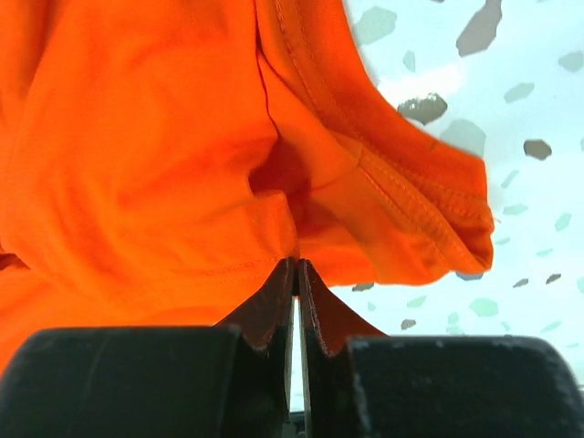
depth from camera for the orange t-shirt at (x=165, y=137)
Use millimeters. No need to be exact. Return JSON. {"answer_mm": 160}
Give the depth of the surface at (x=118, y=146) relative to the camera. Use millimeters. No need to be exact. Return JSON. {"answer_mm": 164}
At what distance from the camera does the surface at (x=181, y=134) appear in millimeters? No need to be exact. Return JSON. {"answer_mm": 159}
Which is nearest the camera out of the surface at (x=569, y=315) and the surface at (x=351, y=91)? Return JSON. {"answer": "surface at (x=351, y=91)"}
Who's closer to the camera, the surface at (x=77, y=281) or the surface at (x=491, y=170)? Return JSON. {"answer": "surface at (x=491, y=170)"}
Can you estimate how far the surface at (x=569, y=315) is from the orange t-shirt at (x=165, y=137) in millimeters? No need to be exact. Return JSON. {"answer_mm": 249}
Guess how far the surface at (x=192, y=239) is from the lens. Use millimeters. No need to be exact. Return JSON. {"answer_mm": 178}
